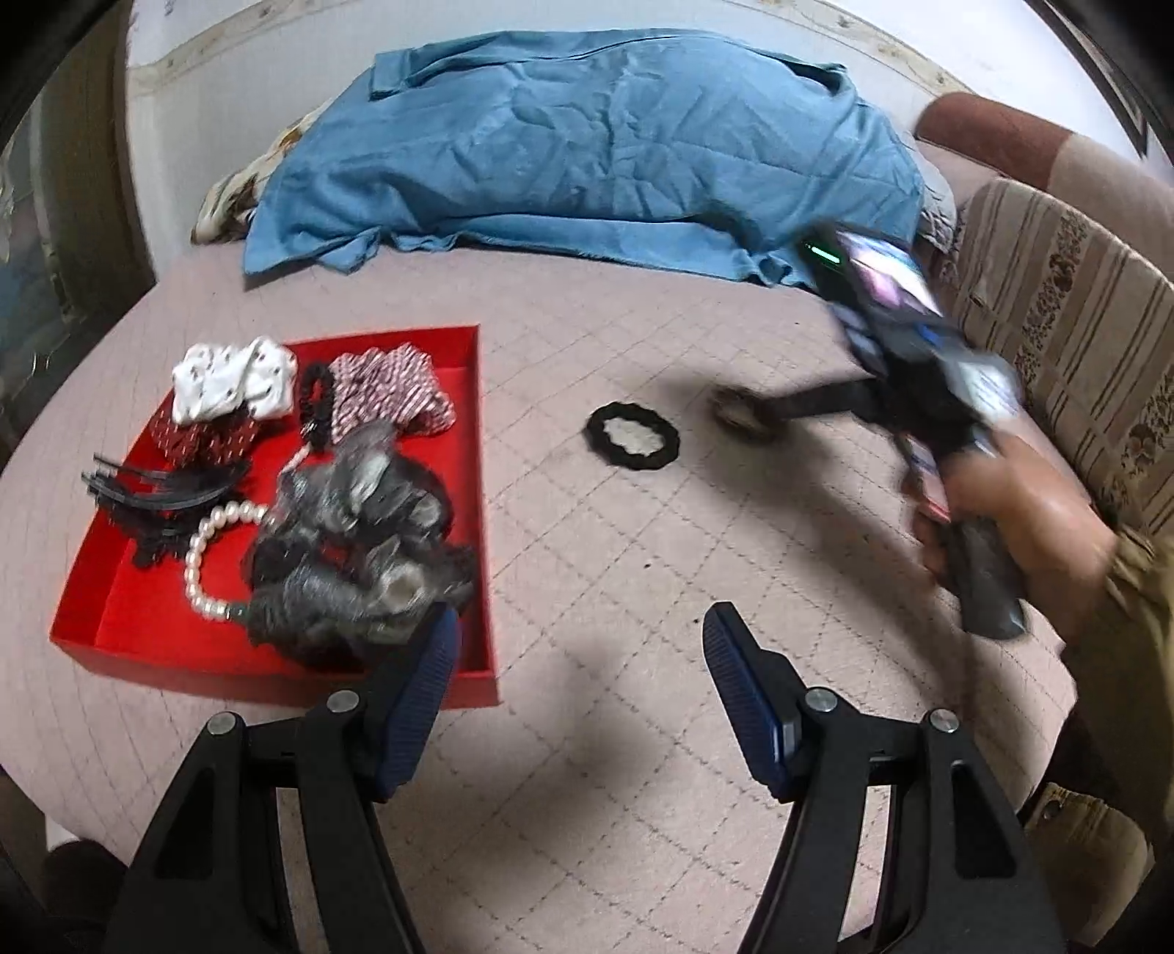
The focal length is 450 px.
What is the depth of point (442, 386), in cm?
28.4
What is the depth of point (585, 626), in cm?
18.4
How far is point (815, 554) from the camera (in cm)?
22.3
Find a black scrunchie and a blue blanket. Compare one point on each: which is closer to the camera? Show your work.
Black scrunchie: pixel (629, 412), depth ~ 28.4 cm
Blue blanket: pixel (682, 150), depth ~ 43.0 cm
Comparison: 28.4 < 43.0
Closer: black scrunchie
